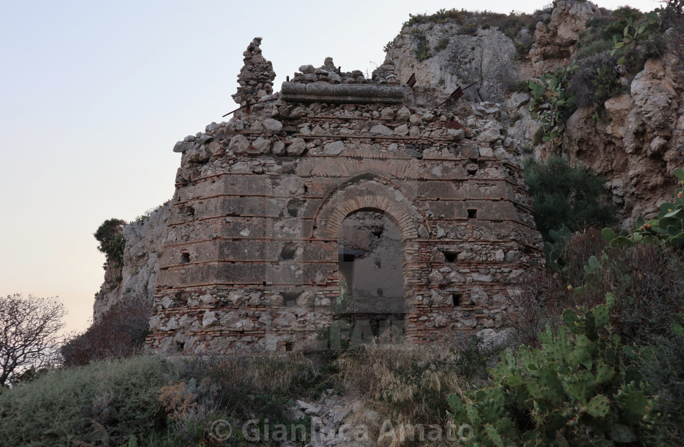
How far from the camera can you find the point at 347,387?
780cm

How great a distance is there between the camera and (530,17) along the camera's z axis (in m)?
28.0

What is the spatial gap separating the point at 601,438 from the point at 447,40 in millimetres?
25887

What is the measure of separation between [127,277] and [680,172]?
15.0m

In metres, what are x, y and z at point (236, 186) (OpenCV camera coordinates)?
(-1.92, -0.68, 9.61)

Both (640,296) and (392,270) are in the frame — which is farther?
(392,270)

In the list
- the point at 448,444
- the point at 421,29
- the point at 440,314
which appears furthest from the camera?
the point at 421,29

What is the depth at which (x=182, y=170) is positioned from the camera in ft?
33.8

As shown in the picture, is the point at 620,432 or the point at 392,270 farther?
the point at 392,270

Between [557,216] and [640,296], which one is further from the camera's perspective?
[557,216]

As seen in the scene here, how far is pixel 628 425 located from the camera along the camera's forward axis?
4453 mm

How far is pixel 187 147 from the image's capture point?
1038 cm

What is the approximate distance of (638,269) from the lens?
22.3 feet

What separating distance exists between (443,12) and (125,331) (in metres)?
25.3

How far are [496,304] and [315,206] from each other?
370 centimetres

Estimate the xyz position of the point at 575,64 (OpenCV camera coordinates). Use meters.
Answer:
(7.53, -5.12, 16.98)

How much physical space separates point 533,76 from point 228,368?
883 inches

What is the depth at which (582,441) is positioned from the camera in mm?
4430

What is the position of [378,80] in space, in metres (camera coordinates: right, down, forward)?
(0.72, -2.85, 10.51)

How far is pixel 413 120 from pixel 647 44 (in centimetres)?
918

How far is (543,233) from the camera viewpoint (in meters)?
14.6

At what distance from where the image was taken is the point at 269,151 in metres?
9.90

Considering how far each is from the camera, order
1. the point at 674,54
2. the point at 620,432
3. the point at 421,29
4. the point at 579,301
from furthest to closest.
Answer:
the point at 421,29 > the point at 674,54 > the point at 579,301 > the point at 620,432
